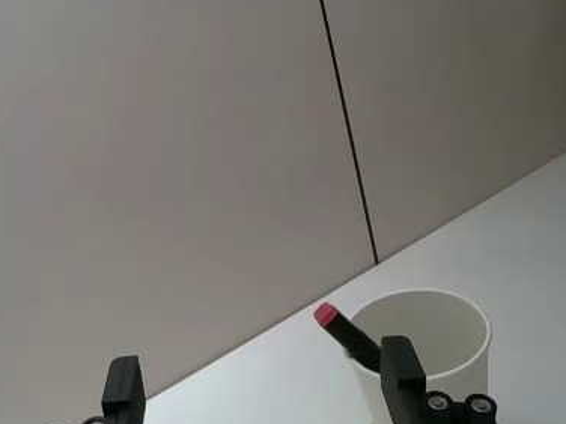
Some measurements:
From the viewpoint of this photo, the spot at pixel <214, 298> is 23.4 inches away.
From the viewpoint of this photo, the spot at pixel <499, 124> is 30.3 inches away.
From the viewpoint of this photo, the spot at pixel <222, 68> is 20.9 inches away.
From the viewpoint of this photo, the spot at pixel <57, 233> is 19.1 inches away.
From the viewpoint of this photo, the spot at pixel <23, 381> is 19.8 inches away.
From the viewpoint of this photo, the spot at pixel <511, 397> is 19.5 inches away.
